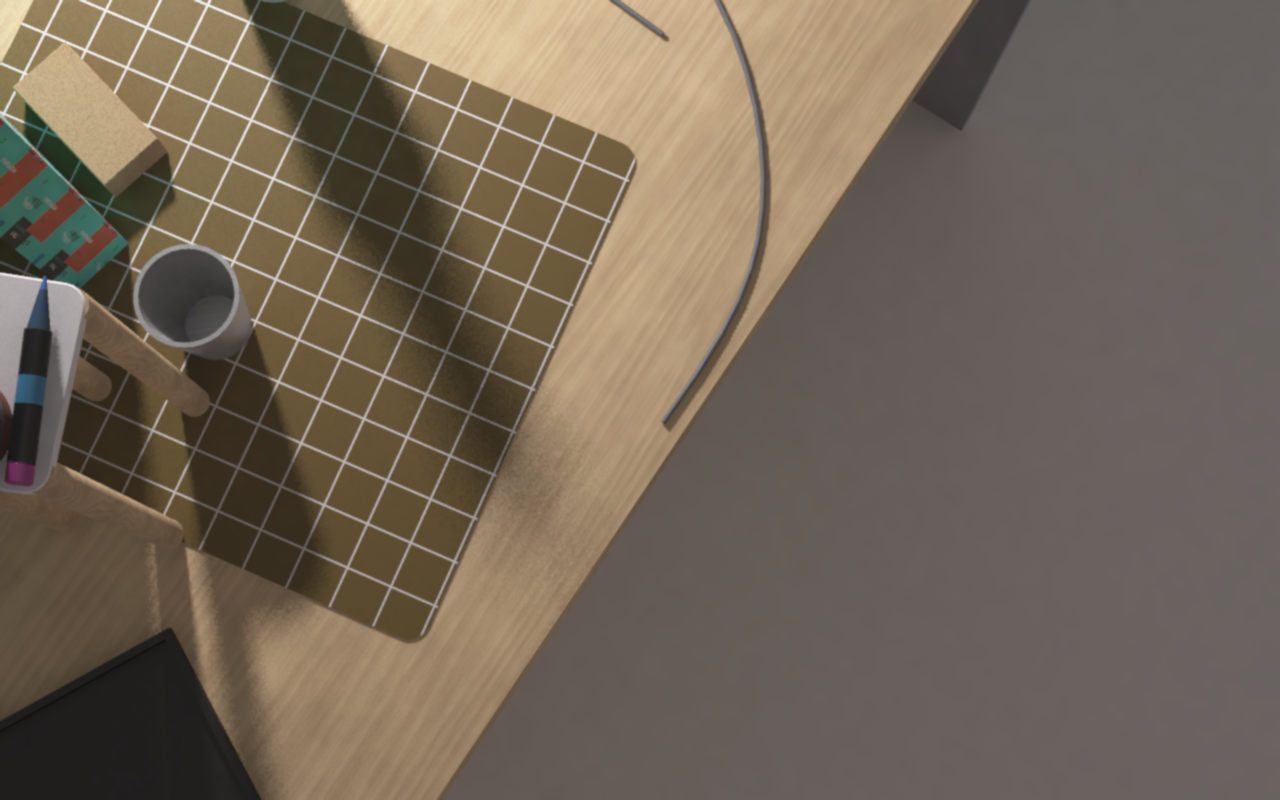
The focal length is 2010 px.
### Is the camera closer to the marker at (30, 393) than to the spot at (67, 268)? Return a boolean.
true

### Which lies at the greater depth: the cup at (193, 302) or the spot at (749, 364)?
the spot at (749, 364)

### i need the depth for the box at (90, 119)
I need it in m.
1.35 m

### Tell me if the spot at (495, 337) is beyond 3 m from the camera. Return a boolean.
false

